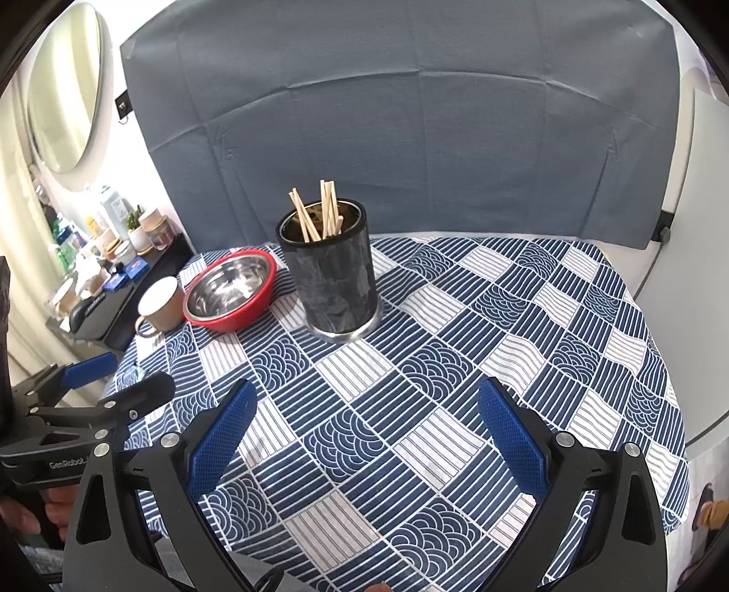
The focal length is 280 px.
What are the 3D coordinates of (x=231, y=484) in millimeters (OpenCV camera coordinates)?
(-156, 214, 255)

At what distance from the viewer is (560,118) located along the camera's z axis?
29.8 cm

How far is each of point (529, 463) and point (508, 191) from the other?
19.32 inches

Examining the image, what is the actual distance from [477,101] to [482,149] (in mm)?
85

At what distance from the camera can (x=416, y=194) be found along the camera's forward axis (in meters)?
0.468

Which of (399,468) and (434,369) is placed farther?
(434,369)

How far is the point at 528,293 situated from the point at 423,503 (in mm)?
340

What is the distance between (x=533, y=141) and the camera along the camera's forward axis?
1.135ft

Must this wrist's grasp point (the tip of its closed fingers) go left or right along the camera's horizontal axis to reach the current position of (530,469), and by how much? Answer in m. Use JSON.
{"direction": "right", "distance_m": 0.051}

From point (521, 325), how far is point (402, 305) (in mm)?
181

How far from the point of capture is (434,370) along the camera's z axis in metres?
0.336

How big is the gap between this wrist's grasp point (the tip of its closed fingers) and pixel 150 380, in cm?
11.9

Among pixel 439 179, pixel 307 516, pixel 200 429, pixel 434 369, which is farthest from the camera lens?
pixel 439 179

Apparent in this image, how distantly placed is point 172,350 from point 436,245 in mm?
526

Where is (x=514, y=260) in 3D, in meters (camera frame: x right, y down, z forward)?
(0.273, -0.079, 0.447)

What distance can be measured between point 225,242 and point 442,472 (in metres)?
0.633

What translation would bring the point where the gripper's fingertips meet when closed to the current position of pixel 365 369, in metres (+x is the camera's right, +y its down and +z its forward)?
(0.002, 0.045, 0.220)

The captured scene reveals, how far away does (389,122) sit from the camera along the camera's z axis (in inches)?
14.75

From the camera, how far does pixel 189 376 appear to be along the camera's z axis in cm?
37.0

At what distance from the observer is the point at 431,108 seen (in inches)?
13.63

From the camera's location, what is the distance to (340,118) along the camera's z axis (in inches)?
14.87

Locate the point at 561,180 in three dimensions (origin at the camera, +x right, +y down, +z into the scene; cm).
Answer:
(36.5, -22.9, 38.2)

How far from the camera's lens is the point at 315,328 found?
39.5 centimetres

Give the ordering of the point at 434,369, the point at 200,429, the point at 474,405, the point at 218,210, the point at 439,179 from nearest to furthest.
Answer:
the point at 200,429 → the point at 474,405 → the point at 434,369 → the point at 439,179 → the point at 218,210

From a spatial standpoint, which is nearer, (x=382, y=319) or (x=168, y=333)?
(x=382, y=319)

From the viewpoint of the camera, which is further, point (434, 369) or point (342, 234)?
point (434, 369)

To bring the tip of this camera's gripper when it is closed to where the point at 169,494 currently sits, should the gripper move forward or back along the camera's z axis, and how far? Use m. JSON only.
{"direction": "back", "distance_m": 0.084}
